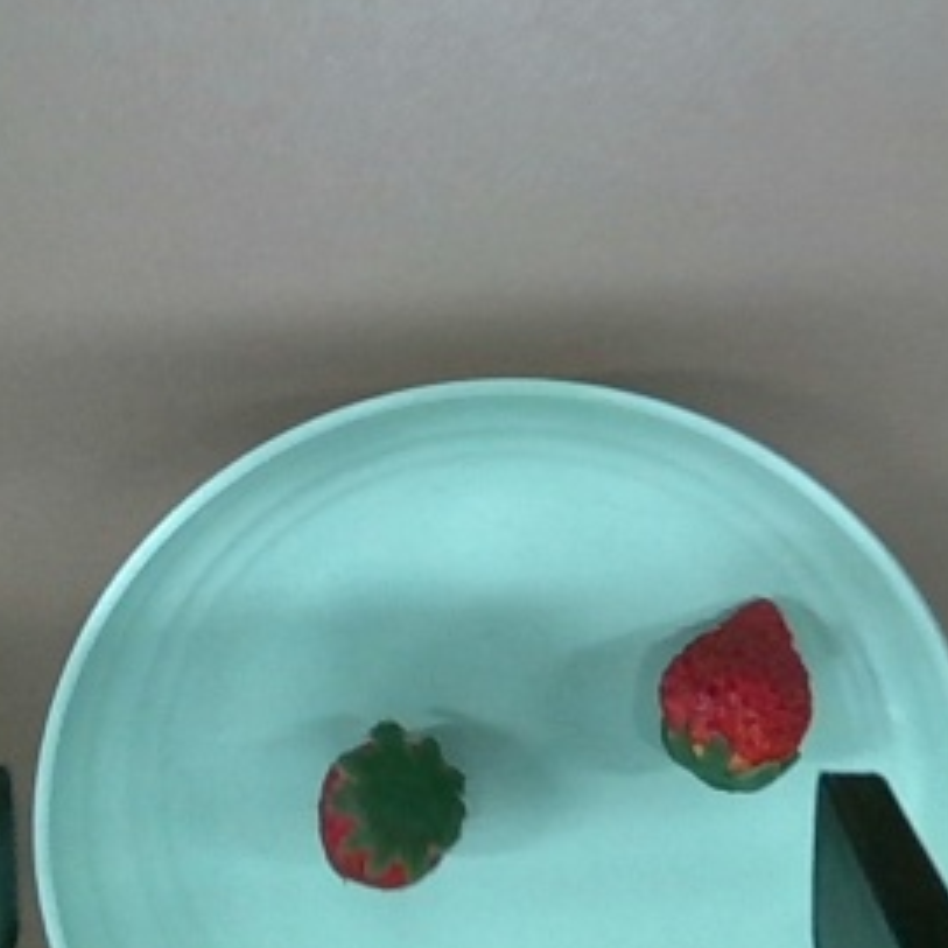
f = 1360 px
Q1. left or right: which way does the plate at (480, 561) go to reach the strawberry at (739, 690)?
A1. right

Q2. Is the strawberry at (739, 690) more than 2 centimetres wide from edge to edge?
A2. yep

